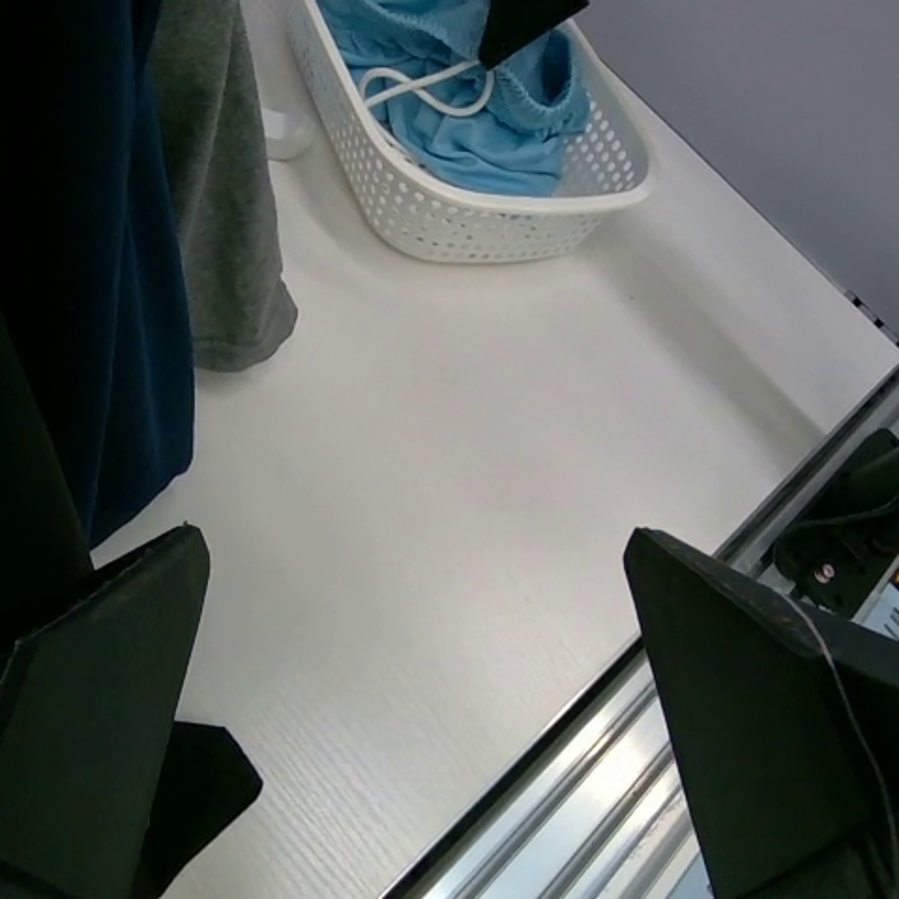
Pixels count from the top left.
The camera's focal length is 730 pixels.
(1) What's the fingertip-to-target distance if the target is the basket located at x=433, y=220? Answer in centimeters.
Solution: 38.0 centimeters.
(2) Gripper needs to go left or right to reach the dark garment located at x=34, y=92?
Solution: Left.
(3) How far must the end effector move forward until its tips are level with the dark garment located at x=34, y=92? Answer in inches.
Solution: 2.0 inches.
